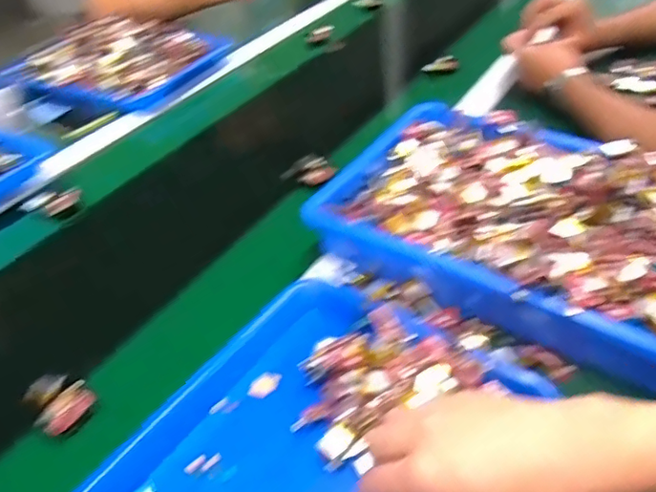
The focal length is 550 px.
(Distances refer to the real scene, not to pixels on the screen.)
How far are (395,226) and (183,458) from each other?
270 millimetres

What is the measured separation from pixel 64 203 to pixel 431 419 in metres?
0.534

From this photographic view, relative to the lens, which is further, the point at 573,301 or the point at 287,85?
the point at 287,85

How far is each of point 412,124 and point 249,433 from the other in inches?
14.35

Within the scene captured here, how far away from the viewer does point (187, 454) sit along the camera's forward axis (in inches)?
15.98

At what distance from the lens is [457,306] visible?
1.578 ft

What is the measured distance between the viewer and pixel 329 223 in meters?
0.518

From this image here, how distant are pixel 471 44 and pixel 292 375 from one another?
4.232ft

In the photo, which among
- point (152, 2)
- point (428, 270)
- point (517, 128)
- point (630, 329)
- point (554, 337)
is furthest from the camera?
point (152, 2)

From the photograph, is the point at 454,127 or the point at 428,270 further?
the point at 454,127

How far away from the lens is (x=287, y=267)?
73.2 centimetres

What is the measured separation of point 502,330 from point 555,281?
0.069 meters

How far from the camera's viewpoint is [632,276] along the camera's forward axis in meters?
0.418

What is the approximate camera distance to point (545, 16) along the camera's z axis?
74.0 centimetres

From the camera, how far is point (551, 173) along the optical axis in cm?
52.3

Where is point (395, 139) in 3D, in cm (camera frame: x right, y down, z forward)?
(7.6, -11.7, 60.2)

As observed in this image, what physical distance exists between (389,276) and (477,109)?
1.251 feet

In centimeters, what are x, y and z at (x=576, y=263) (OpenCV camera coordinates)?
(19.9, 1.4, 42.8)

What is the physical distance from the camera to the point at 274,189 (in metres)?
0.993

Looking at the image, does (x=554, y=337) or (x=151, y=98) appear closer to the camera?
(x=554, y=337)

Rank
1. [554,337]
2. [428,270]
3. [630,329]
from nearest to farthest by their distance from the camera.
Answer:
[630,329]
[554,337]
[428,270]

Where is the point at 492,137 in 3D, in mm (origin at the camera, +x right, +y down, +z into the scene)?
(176, -117, 577)

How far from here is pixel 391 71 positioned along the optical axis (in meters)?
1.482
